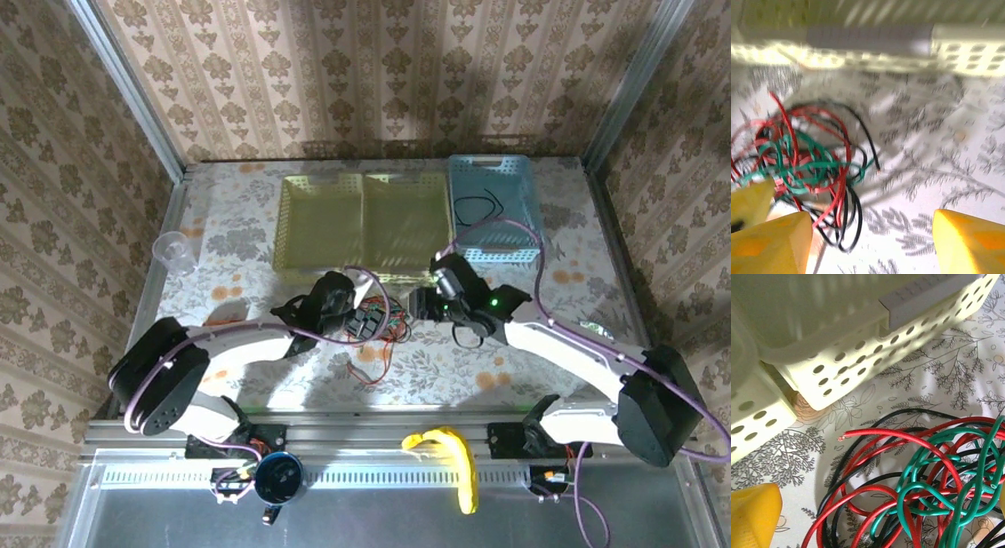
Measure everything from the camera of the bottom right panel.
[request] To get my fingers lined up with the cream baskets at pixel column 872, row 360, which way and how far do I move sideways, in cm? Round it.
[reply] Left: 1 cm
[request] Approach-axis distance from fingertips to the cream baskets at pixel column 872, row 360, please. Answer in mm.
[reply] 93 mm
